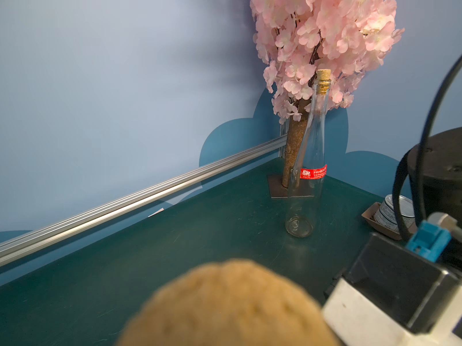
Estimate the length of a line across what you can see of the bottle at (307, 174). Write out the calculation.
Actual size ≈ 33.9 cm
Endpoints: (296, 236), (328, 69)
Apparent size = √((328 − 296)² + (236 − 69)²) = 170 px
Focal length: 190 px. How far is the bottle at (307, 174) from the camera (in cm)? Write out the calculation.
Depth = focal length × actual size / apparent size = 190 × 33.9 / 170 = 37.9 cm
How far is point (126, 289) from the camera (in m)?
0.381
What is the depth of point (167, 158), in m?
0.559
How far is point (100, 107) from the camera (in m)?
0.419
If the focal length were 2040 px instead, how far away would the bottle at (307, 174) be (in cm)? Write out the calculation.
Depth = focal length × actual size / apparent size = 2040 × 33.9 / 170 = 406.8 cm
